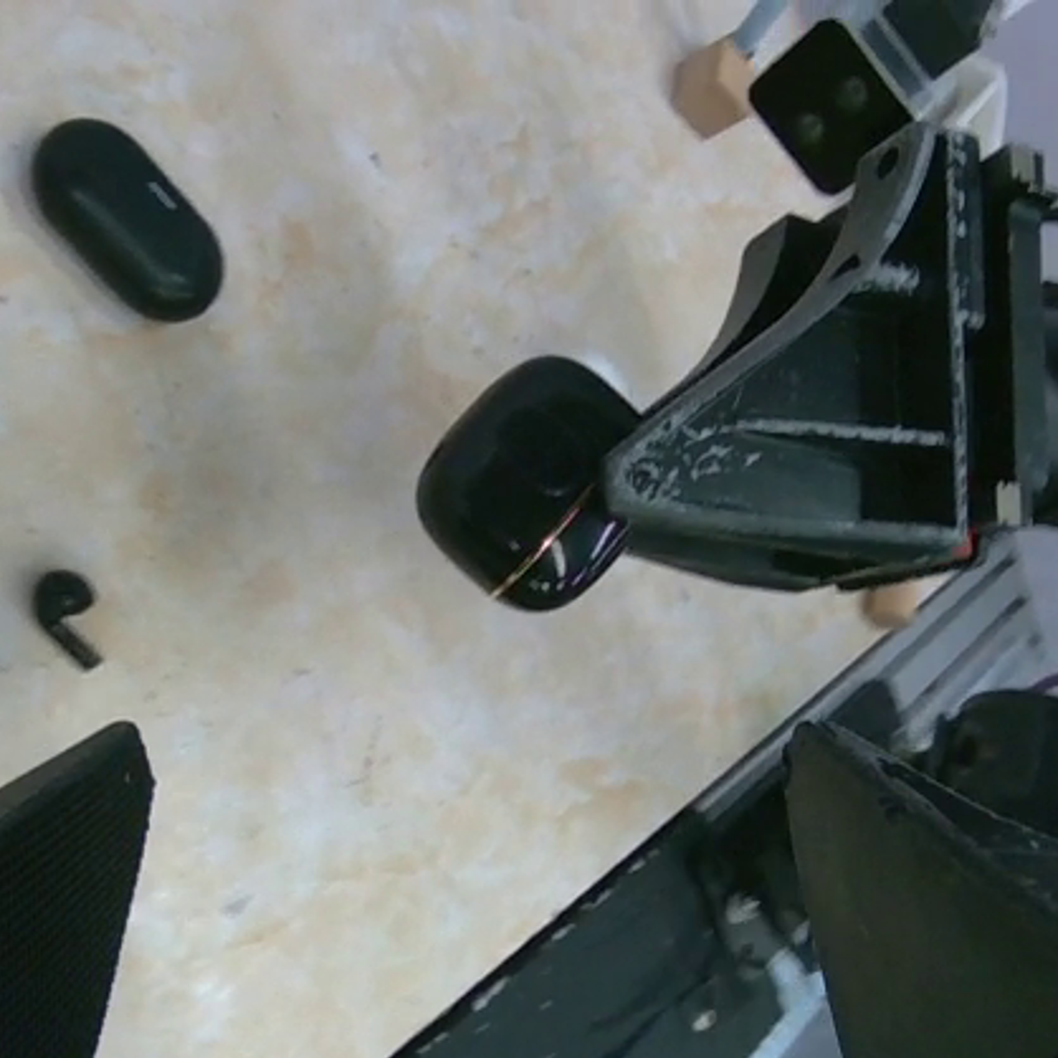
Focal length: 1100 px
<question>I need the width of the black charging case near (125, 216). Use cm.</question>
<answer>Roughly 3.7 cm</answer>
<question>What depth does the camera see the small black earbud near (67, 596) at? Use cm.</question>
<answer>Roughly 31.6 cm</answer>
